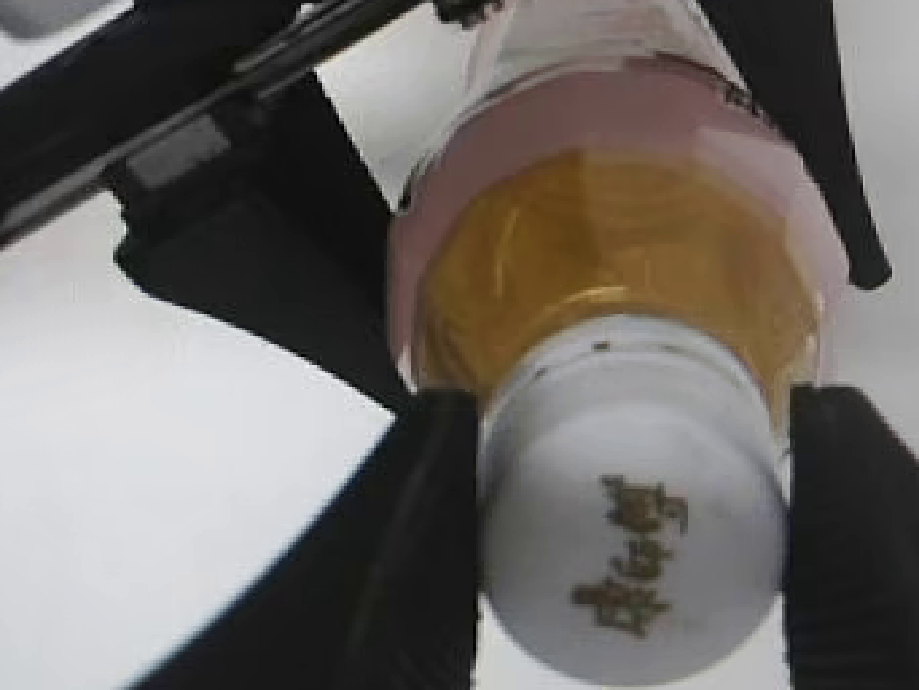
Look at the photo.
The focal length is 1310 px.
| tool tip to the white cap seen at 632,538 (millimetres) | 11 |
